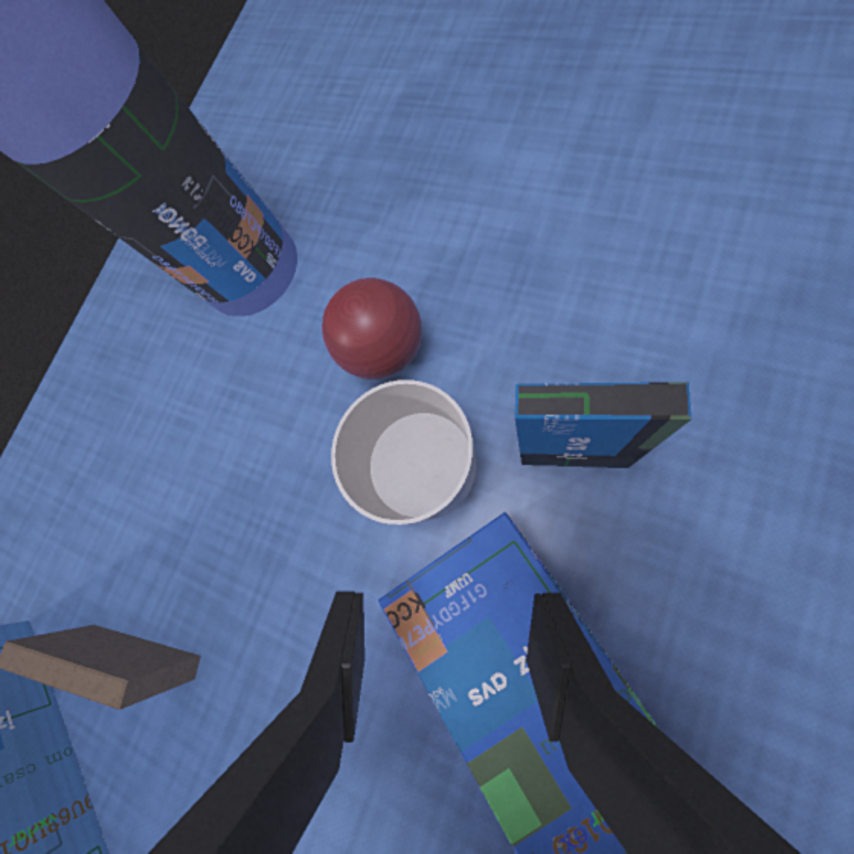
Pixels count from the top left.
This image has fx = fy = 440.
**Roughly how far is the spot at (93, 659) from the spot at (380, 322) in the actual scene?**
17.1 centimetres.

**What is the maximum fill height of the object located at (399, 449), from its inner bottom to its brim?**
3.2 centimetres.

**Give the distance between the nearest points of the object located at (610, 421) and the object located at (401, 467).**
1.6 centimetres.

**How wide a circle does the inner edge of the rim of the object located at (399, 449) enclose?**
5.0 centimetres.

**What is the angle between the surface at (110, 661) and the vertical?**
0°.

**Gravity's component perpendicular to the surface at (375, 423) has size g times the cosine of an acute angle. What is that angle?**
85°.

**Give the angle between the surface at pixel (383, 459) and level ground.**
0°.

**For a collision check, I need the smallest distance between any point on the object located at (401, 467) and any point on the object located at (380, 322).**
1.1 centimetres.

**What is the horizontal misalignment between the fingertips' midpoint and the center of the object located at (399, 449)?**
5.8 centimetres.

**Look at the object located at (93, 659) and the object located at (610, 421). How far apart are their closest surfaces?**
16.2 centimetres.

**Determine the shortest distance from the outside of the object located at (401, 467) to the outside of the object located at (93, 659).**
10.1 centimetres.

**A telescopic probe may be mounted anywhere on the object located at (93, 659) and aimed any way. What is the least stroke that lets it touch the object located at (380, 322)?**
13.8 centimetres.

